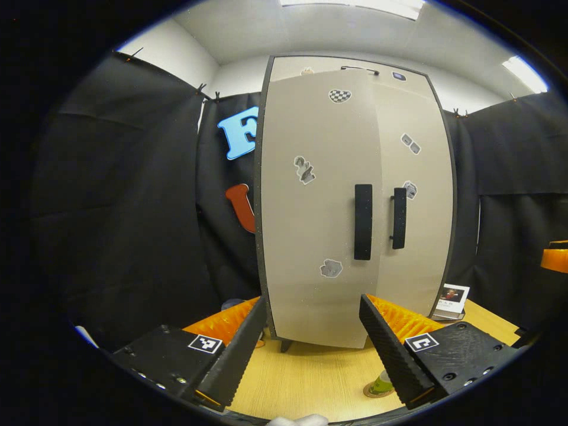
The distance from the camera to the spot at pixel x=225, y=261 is 43 inches.
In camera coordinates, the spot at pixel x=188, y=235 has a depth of 37 inches.
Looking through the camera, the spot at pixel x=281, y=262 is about 15 inches away.
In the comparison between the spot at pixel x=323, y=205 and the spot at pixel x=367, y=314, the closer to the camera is the spot at pixel x=367, y=314.
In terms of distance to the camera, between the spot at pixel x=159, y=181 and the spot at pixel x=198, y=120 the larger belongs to the spot at pixel x=198, y=120.
